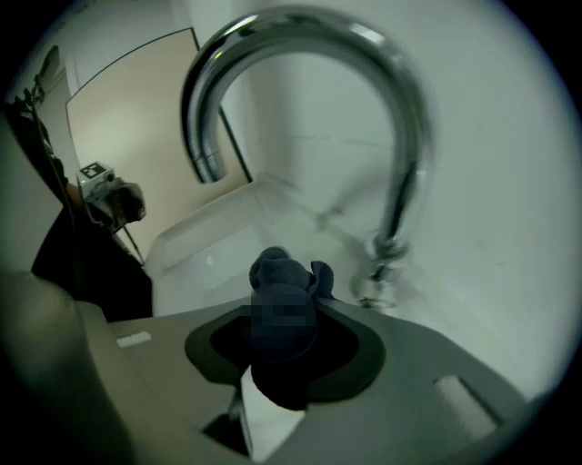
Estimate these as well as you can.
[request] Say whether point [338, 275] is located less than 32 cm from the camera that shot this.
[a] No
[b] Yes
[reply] [b]
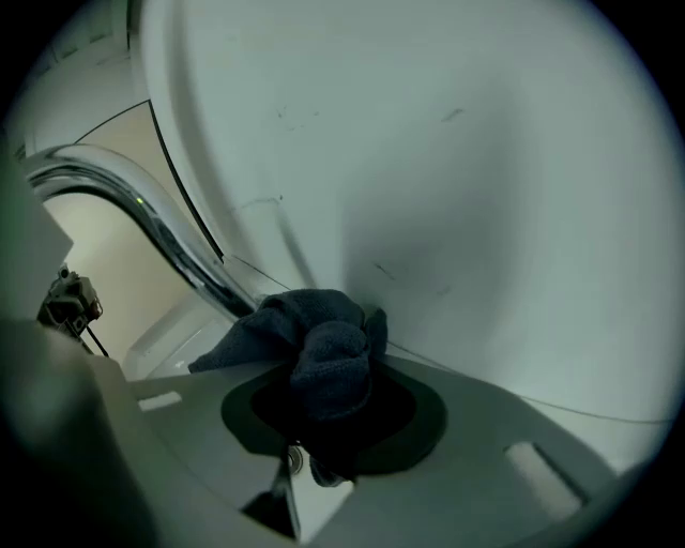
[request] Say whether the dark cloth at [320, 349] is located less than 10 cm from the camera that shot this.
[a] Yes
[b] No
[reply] [a]
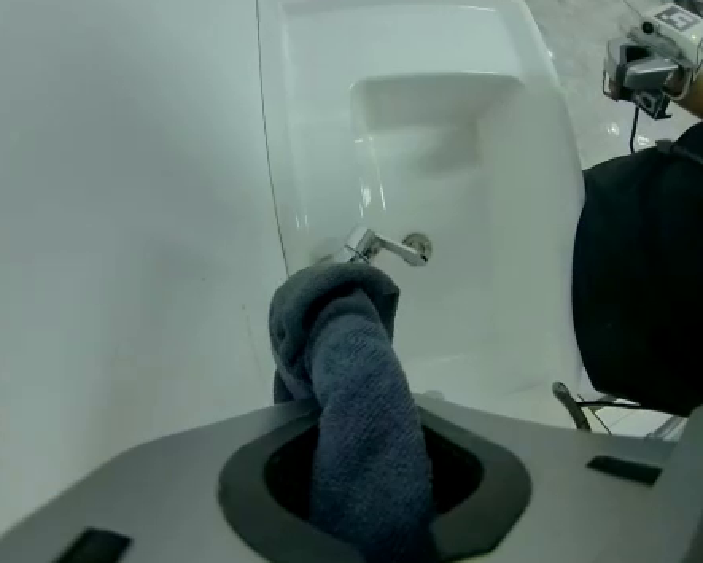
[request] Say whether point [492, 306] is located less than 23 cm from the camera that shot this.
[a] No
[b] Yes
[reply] [a]
